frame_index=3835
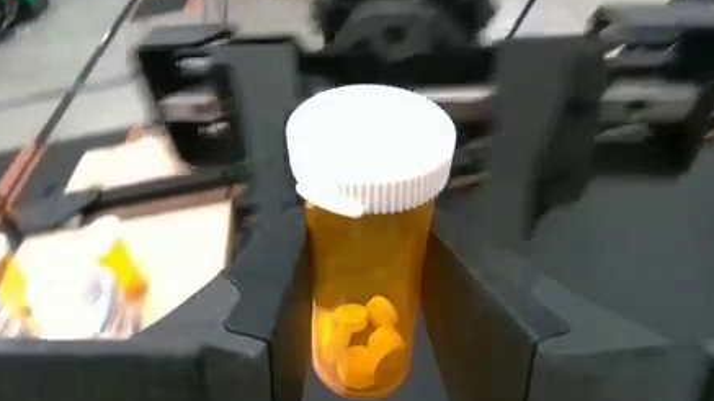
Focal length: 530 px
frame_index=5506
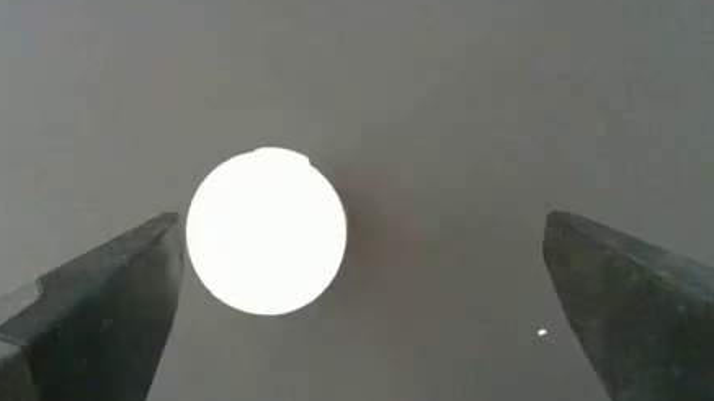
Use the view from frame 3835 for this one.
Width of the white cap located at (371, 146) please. approx. 2.5 cm
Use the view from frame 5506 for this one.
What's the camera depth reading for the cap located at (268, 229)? approx. 15.7 cm
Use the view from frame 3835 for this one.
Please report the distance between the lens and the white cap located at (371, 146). approx. 7.8 cm
